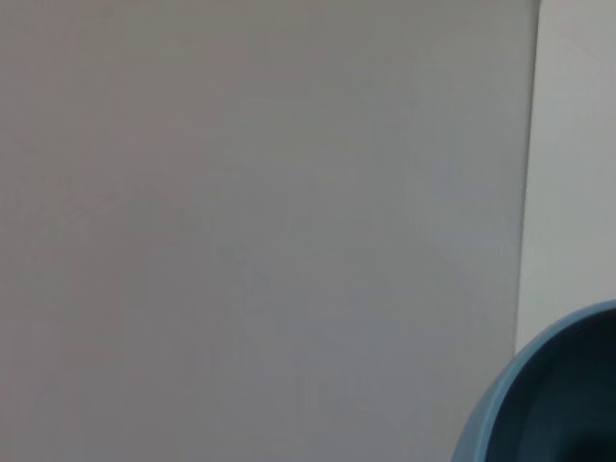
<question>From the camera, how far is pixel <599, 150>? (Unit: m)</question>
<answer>0.492 m</answer>
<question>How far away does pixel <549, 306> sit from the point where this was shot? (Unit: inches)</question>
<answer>18.2 in</answer>
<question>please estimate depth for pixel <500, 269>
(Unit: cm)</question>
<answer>46.1 cm</answer>
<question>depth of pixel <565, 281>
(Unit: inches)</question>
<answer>18.1 in</answer>
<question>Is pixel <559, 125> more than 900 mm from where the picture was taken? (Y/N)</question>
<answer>N</answer>
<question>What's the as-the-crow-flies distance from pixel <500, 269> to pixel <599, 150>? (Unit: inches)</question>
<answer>5.4 in</answer>
